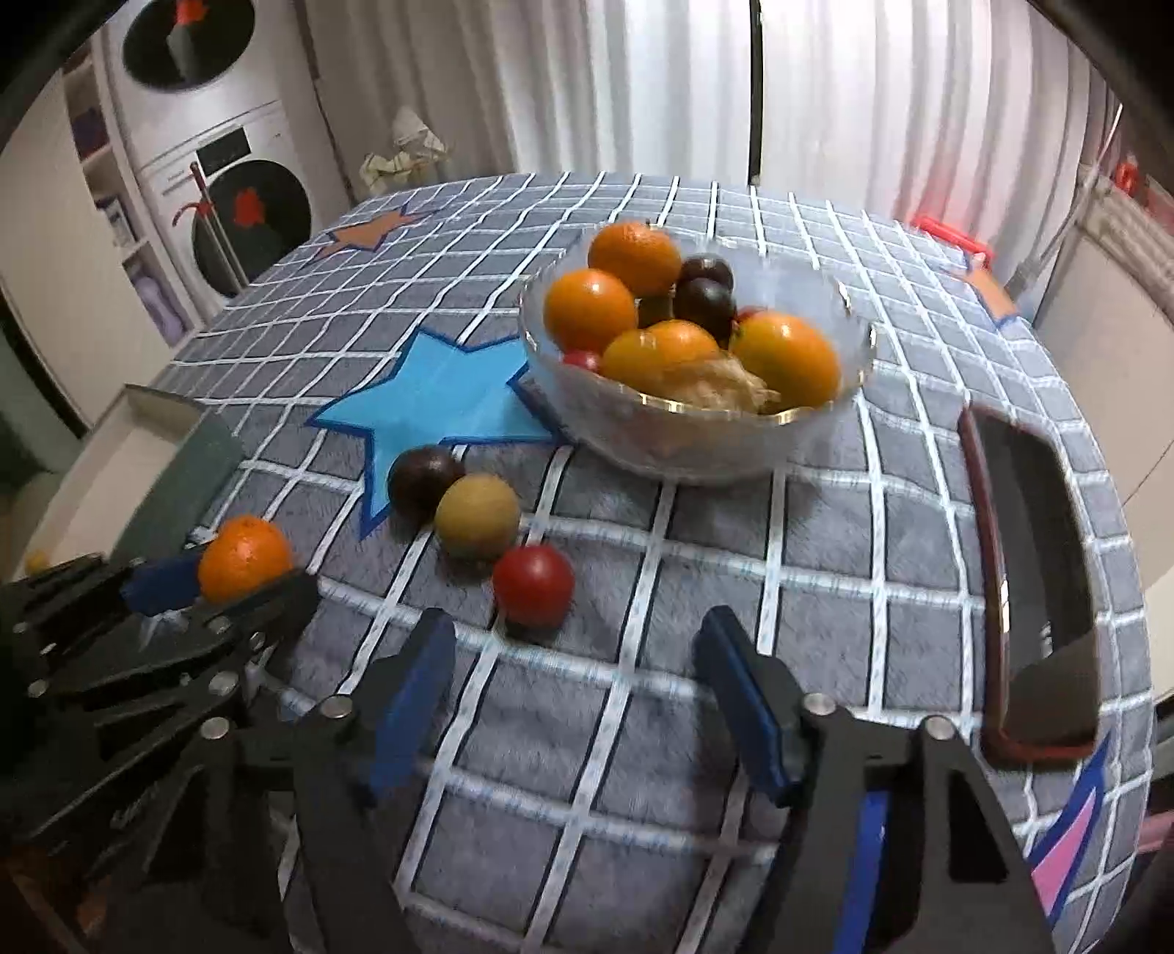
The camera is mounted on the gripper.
**If the fingers spread to 5 cm, is the small red fruit at (532, 577) too wide for them? Answer yes or no.**
no

**If the robot picked up the small red fruit at (532, 577) and carried it over to the large orange at (637, 253), would it move up or down in the image?**
up

**To place the orange-yellow fruit at (588, 306) at the small red fruit at (532, 577), would a person move it down or up in the picture?**
down

